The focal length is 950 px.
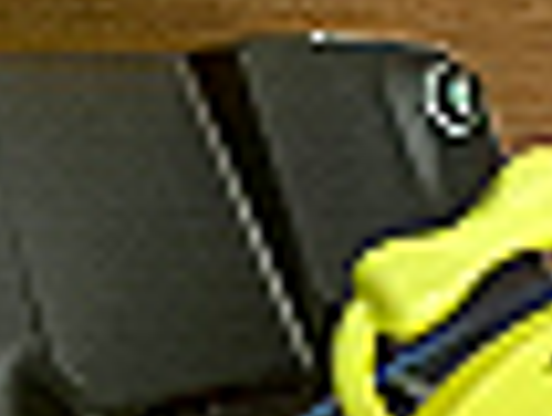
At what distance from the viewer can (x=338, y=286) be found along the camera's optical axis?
0.609 metres

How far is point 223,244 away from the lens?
23.99 inches

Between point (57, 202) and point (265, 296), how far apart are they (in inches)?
5.77

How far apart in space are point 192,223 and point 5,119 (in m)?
0.134

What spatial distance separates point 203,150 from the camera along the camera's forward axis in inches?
25.12

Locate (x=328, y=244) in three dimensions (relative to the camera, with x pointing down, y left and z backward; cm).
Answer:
(2.4, -3.2, -61.8)

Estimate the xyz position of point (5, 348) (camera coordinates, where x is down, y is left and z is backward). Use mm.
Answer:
(69, 134, -451)

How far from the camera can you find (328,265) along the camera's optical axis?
2.009 ft

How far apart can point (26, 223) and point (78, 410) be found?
0.156 m

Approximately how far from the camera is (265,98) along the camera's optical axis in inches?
25.09

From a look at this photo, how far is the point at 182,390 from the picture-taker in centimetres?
53.9

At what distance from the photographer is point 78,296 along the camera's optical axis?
531 mm

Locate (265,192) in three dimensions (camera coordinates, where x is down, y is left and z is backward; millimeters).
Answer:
(-10, 8, -624)

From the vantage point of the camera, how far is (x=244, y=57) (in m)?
0.645

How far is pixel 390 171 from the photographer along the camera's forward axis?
0.680m
